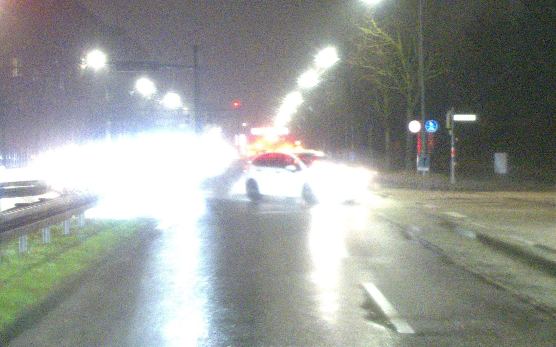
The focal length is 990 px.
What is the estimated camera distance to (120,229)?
16166mm

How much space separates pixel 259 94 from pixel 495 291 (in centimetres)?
3172

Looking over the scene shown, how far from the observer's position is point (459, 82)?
52382 millimetres

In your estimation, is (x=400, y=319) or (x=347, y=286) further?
(x=347, y=286)

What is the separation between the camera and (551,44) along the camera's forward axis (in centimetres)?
6697

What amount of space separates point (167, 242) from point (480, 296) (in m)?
7.11

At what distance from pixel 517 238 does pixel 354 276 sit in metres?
5.78

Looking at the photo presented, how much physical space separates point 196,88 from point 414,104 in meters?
15.2

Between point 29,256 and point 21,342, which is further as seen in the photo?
point 29,256

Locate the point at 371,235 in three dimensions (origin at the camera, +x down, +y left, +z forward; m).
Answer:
(1.18, -1.71, 17.91)

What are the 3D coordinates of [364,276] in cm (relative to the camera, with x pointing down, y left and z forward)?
(133, -110, 1242)

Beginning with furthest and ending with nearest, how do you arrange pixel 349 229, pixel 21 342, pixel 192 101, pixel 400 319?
pixel 192 101
pixel 349 229
pixel 400 319
pixel 21 342

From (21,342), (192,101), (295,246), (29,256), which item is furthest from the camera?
(192,101)

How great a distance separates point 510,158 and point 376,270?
41901 mm

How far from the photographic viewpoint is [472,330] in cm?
872

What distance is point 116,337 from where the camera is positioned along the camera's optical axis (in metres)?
8.34

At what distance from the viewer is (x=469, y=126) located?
151 ft

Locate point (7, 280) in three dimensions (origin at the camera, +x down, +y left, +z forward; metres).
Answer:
(1.11, 2.73, 10.05)

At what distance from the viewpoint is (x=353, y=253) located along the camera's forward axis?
14.7 meters

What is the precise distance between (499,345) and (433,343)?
1.72 ft

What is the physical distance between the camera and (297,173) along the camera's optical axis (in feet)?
92.1

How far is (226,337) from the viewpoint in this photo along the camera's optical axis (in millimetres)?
8345
